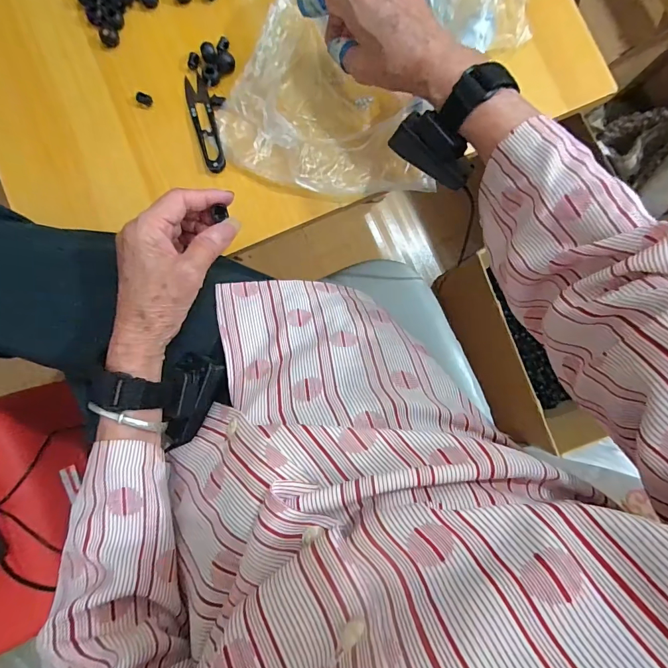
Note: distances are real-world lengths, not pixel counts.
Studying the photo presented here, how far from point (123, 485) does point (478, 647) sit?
22.2 centimetres

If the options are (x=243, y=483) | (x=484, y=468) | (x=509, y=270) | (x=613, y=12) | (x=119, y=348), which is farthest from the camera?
(x=613, y=12)

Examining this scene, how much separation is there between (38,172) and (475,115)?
397 millimetres

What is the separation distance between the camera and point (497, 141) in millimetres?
278

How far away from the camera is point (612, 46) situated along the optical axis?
922 mm

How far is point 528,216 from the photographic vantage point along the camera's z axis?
0.28 metres

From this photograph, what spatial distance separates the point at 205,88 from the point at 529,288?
0.36m

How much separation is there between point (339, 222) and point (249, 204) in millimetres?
539

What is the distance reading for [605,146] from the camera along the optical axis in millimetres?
772

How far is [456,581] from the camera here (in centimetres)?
17.3

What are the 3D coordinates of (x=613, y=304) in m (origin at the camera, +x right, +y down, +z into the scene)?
(0.163, -0.018, 0.229)

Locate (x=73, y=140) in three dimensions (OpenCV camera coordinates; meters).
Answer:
(-0.255, -0.189, 0.374)

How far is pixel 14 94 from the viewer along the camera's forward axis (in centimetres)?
37.7

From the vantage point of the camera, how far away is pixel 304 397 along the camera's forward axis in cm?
27.9

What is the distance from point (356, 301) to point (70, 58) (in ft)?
1.24

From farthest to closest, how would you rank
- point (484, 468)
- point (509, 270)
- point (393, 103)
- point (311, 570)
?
point (393, 103) > point (509, 270) > point (484, 468) > point (311, 570)

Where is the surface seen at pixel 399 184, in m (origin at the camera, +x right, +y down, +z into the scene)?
(0.062, -0.143, 0.370)

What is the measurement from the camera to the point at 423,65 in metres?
0.29

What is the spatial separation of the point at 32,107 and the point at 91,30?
0.321 ft

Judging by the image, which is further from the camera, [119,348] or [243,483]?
[119,348]

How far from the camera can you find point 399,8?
0.29 meters

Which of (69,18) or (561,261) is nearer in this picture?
(561,261)

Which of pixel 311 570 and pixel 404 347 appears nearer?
pixel 311 570
